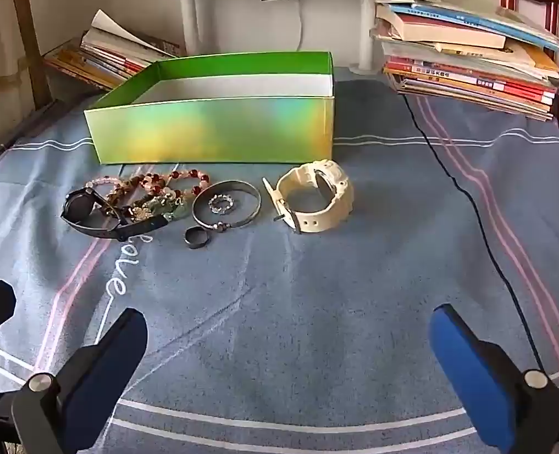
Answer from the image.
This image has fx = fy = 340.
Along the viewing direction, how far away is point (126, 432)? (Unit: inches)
5.8 in
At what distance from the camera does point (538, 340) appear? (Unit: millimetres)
169 mm
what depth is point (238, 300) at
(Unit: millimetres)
218 mm
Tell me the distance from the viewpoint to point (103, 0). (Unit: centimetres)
56.3 cm
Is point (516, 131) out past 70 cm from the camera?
No
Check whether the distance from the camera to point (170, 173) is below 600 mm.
Yes
